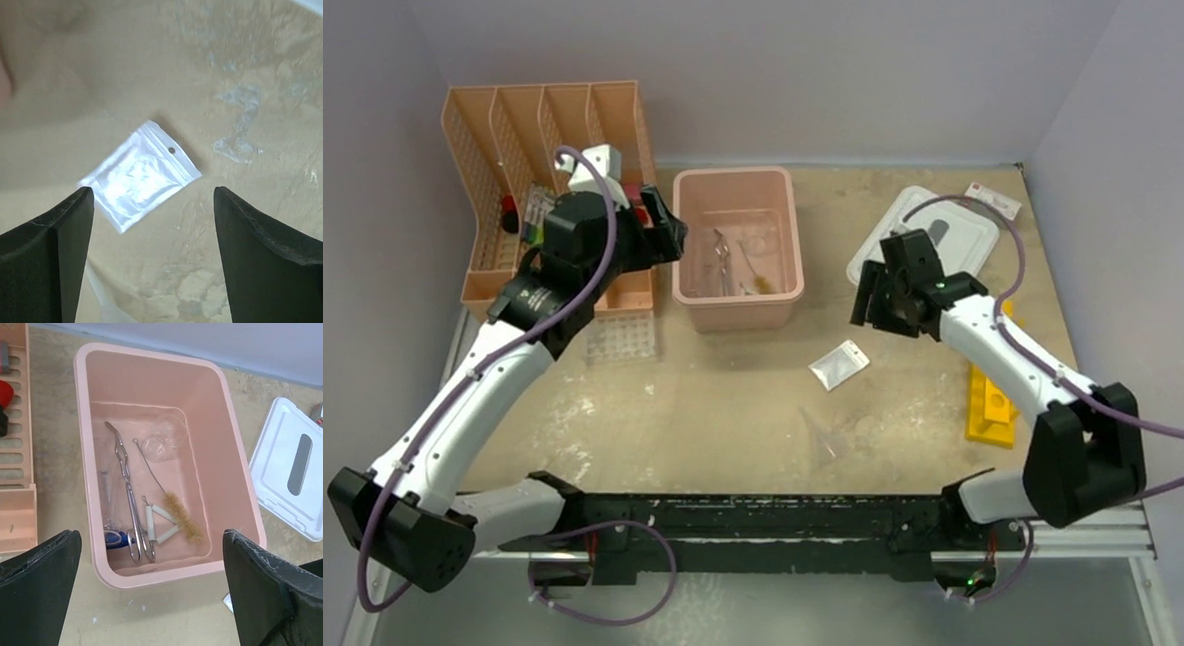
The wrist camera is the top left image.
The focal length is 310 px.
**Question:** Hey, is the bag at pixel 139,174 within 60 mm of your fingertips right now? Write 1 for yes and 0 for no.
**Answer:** 0

